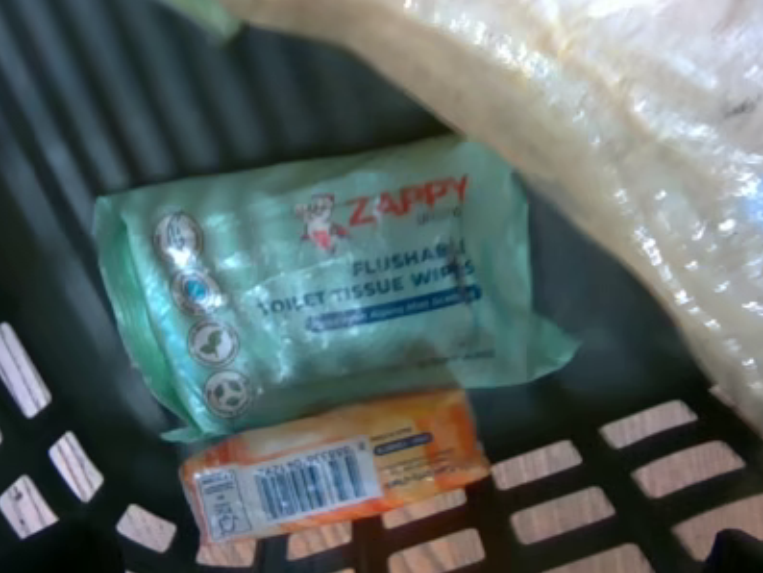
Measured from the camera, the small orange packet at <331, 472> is 6 in away.
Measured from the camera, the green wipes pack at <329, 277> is 7 in away.
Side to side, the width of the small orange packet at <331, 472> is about 1 in.
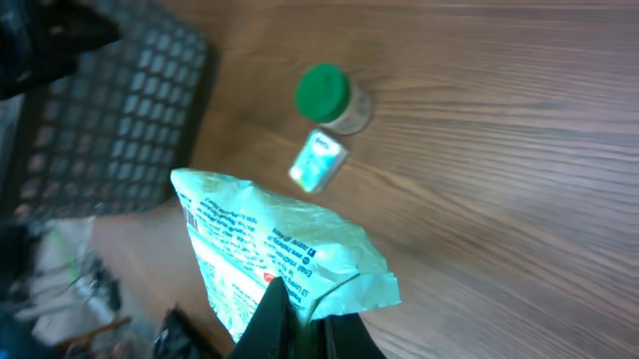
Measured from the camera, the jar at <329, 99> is 14 in away.
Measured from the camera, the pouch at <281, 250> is 4 in away.
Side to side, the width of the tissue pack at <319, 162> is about 2 in.
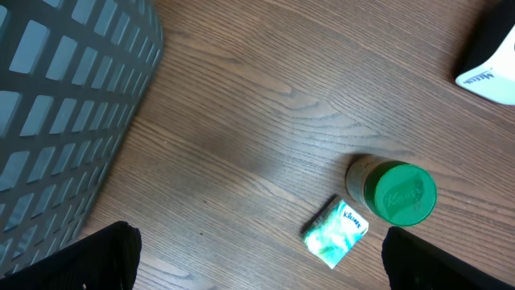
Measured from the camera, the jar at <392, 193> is 10 in away.
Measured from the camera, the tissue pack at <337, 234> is 13 in away.
